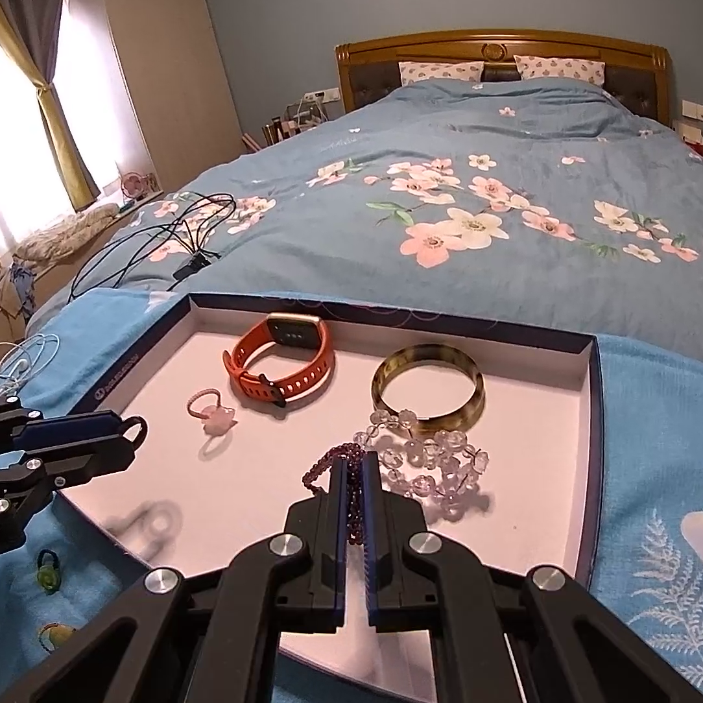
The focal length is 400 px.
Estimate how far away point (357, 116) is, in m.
1.426
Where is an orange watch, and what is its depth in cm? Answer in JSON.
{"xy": [285, 329], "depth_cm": 26.0}
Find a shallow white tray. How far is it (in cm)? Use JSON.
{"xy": [224, 493], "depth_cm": 19.5}
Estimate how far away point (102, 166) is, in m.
2.001
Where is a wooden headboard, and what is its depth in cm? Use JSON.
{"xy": [368, 65], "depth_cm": 173.0}
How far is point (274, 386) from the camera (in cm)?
22.1
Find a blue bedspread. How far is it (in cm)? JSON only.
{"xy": [534, 203], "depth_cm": 59.7}
